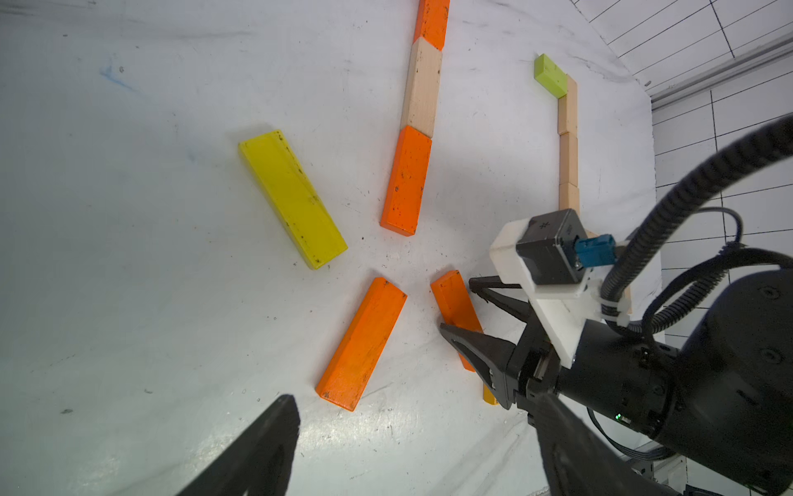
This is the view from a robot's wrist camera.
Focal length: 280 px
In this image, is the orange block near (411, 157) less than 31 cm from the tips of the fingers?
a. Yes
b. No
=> a.
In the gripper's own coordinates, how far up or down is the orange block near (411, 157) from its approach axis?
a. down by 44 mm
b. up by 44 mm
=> b.
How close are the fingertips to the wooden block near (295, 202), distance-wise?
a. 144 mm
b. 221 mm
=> a.
